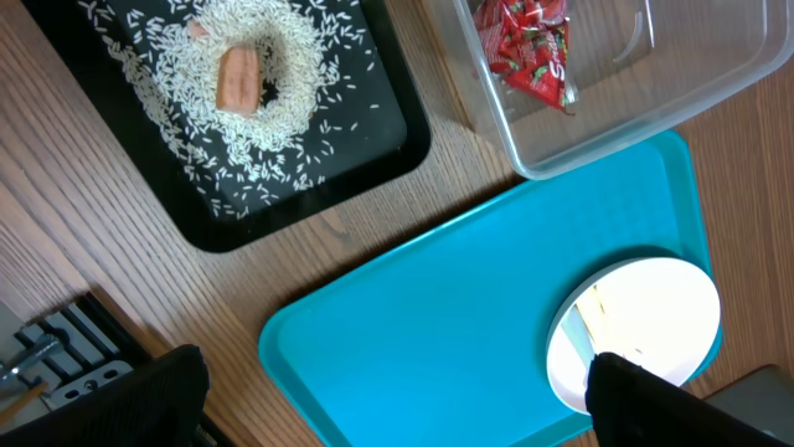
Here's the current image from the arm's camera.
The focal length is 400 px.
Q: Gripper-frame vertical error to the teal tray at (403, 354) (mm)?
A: 208 mm down.
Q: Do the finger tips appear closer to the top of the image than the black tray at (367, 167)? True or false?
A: False.
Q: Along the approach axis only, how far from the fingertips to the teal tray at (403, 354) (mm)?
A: About 220 mm.
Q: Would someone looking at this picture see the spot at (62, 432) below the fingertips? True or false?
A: True.
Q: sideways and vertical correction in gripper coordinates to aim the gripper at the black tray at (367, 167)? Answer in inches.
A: 0.9 in to the left / 1.0 in down.
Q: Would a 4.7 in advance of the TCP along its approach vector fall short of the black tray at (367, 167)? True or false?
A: True.
